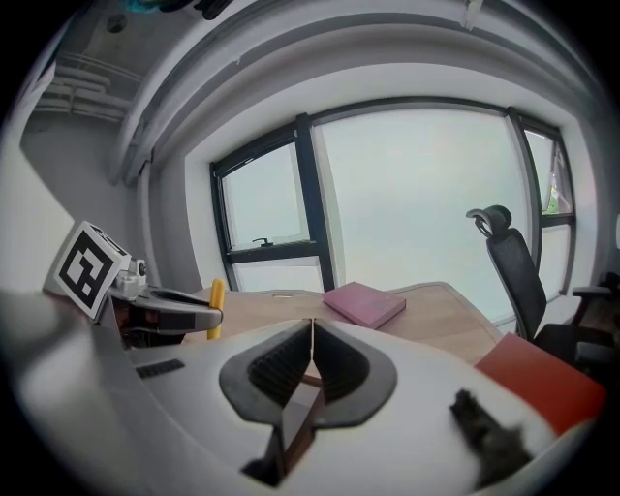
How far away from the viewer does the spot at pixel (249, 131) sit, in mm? 839
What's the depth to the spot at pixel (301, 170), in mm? 855
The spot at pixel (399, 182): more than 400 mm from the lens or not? yes
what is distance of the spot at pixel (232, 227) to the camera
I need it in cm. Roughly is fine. 121
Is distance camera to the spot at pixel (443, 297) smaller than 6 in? no
